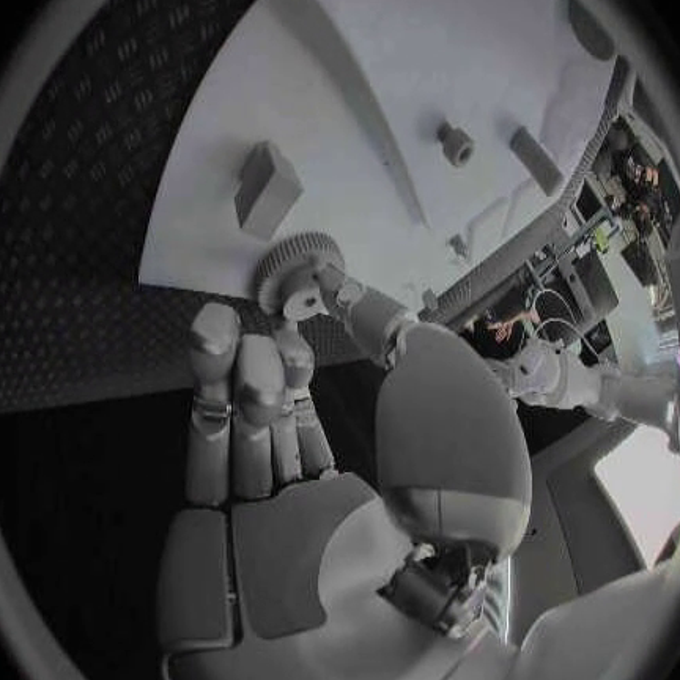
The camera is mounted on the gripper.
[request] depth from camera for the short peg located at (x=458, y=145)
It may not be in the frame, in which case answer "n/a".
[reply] About 69 millimetres.
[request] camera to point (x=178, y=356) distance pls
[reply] About 150 millimetres.
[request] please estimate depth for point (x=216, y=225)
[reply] About 86 millimetres.
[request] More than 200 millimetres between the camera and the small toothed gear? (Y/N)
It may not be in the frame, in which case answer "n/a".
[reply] N.
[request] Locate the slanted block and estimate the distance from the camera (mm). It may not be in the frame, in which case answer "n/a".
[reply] (x=266, y=186), 58 millimetres
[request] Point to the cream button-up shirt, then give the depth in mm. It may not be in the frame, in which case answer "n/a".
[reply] n/a
